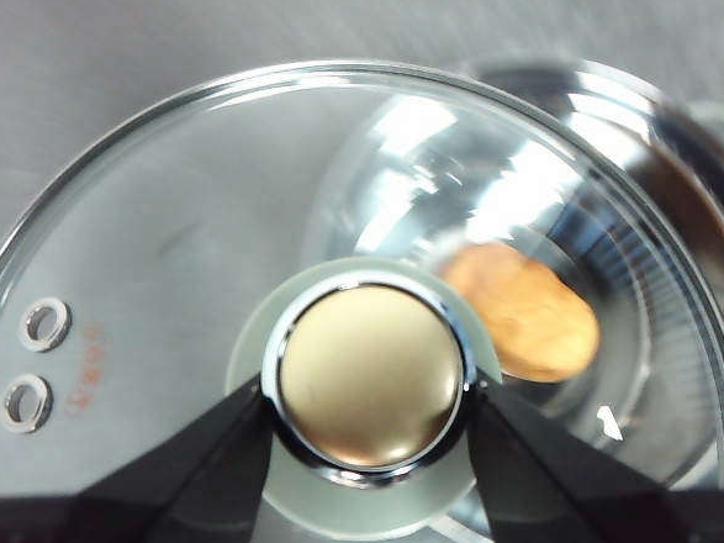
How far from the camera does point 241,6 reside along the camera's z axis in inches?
17.48

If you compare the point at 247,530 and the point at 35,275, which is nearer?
the point at 247,530

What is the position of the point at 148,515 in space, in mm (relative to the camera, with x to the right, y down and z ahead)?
(-27, 31, 71)

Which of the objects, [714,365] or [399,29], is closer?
[714,365]

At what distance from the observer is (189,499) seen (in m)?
0.082

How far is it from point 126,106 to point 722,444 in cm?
41.1

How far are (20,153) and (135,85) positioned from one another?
0.303 feet

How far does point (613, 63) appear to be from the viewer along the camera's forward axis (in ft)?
1.502

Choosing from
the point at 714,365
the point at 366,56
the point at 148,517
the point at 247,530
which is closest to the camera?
the point at 148,517

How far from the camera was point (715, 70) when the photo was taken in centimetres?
46.5

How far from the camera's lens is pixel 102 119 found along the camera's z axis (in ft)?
1.342

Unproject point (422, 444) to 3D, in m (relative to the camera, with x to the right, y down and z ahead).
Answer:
(0.011, 0.032, 0.104)

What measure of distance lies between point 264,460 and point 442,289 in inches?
2.06

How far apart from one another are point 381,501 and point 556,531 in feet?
0.141

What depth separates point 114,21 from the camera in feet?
1.414

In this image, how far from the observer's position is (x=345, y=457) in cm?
10.3

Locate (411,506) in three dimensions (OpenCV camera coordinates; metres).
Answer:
(0.010, 0.049, 0.116)

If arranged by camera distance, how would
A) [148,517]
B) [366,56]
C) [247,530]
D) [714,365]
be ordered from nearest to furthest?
[148,517], [247,530], [714,365], [366,56]

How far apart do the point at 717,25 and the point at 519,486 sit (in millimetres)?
533

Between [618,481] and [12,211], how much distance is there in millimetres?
415

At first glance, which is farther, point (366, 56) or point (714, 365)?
point (366, 56)

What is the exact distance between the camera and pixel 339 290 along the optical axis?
0.113 metres

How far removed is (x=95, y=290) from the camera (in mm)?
168
